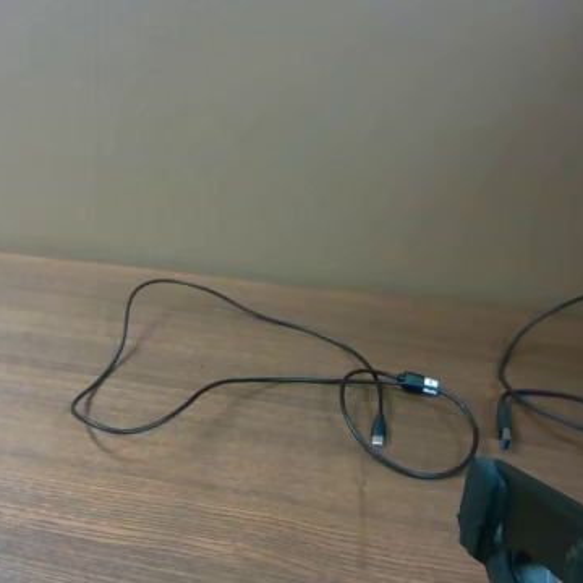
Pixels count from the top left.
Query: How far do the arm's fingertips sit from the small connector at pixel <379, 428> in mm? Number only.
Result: 334
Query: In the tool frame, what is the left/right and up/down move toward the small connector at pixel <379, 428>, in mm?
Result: right: 119; down: 190
